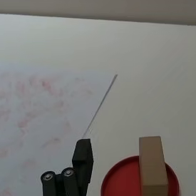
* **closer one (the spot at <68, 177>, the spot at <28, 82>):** The spot at <68, 177>.
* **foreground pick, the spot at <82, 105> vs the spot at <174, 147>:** The spot at <174, 147>.
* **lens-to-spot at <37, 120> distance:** 33.5 cm.
